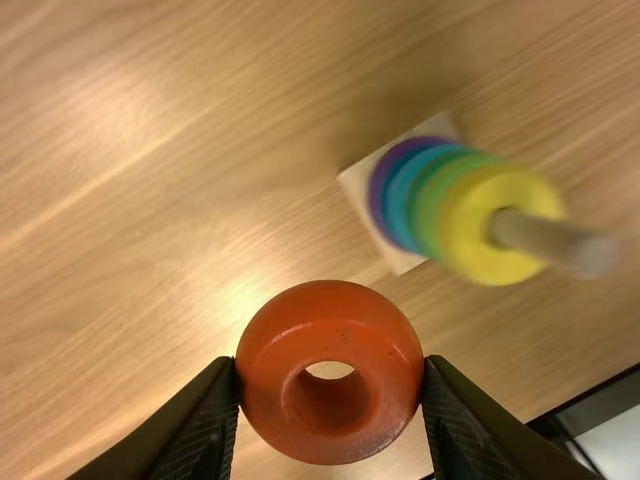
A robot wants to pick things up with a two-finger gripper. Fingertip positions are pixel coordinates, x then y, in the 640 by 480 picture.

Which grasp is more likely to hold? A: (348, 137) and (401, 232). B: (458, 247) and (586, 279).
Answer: B

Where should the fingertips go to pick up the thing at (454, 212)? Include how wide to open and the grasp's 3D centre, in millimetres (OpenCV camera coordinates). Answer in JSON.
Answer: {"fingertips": [[512, 284], [552, 182]], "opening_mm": 37, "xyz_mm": [72, -1, 133]}

